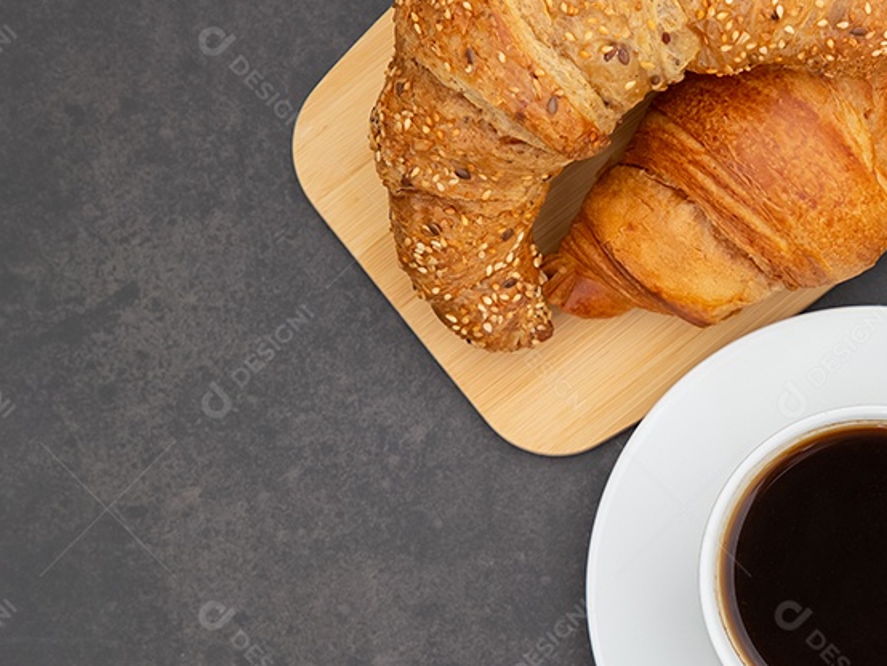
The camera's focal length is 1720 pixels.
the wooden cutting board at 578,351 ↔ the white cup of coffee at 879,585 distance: 11.1 cm
